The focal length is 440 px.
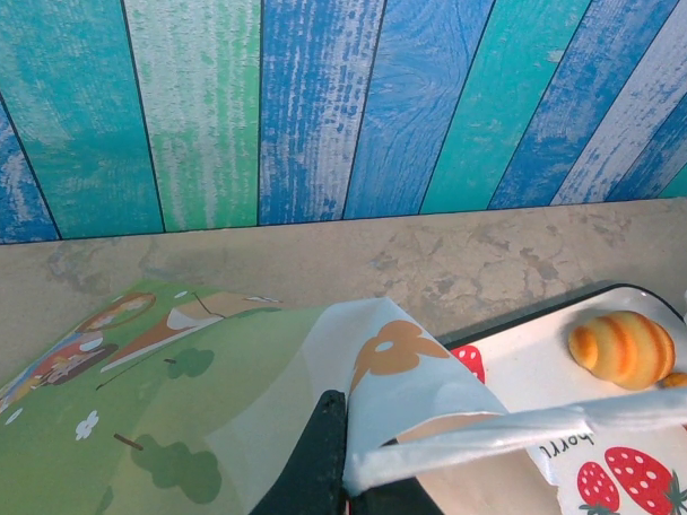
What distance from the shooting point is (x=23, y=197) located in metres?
0.383

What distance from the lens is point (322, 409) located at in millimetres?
81

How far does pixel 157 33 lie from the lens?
0.319 meters

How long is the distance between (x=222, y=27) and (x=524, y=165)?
0.362m

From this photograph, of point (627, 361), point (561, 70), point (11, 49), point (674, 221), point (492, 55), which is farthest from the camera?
point (674, 221)

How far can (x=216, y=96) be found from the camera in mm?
364

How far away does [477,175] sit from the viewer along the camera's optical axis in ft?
1.664

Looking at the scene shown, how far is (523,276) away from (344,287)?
19.7 centimetres

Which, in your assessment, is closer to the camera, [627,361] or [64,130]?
[64,130]

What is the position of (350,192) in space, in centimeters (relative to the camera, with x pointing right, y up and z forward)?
(0.8, 7.0, 47.7)

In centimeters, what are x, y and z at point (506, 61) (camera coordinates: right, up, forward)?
(15.2, 18.2, 40.8)

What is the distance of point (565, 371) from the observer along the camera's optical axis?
392 millimetres

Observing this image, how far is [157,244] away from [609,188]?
1.851ft

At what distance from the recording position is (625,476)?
0.338 meters

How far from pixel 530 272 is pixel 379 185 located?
18.8cm

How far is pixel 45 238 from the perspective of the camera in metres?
0.419

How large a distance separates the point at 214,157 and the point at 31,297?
192mm

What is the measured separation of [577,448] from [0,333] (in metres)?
0.461

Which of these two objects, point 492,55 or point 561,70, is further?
point 561,70

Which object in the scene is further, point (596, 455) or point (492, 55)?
point (492, 55)

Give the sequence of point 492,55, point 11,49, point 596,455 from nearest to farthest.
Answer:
1. point 11,49
2. point 596,455
3. point 492,55

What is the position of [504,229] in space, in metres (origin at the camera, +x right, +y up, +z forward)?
(0.187, 0.032, 0.512)

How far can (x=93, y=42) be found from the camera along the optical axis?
31.2cm
